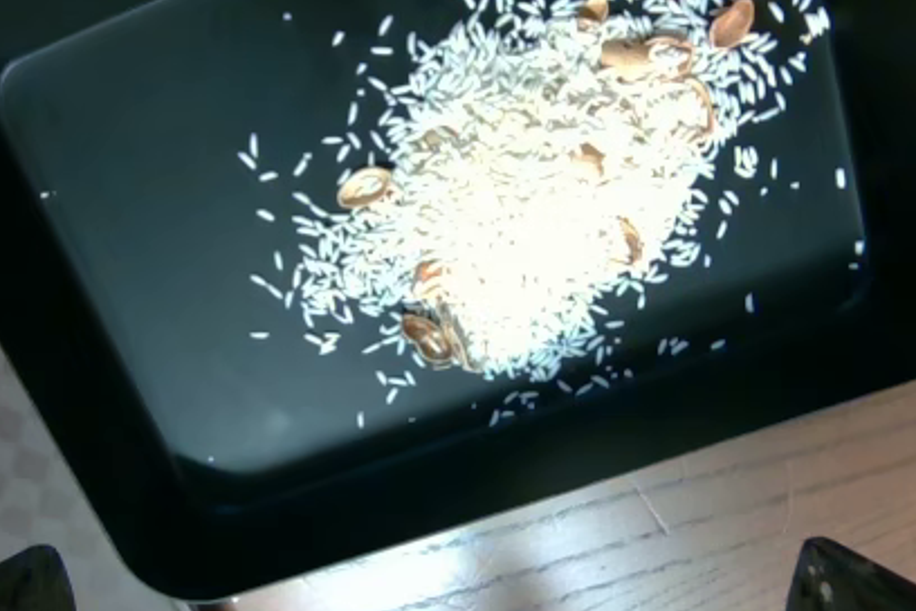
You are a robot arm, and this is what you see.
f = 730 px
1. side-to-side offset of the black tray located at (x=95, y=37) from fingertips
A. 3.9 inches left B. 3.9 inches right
A.
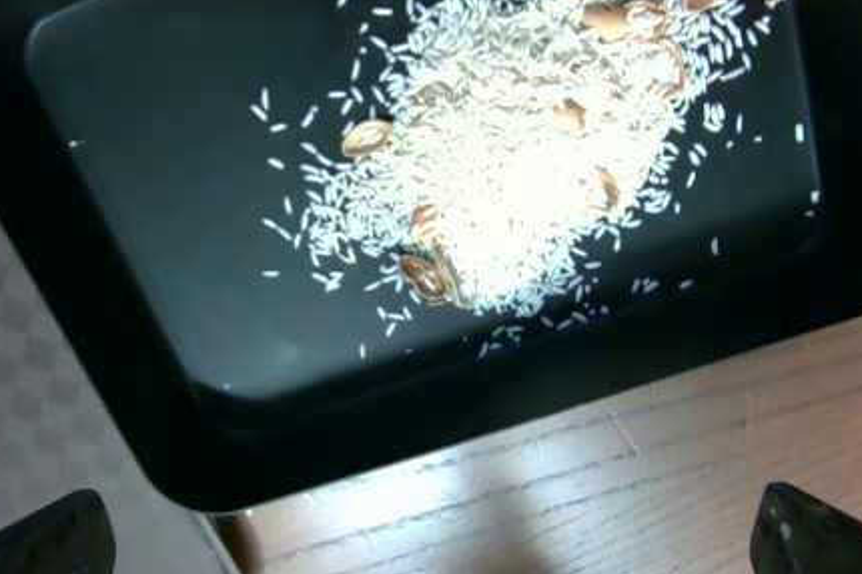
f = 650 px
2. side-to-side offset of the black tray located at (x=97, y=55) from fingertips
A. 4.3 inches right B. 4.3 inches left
B.
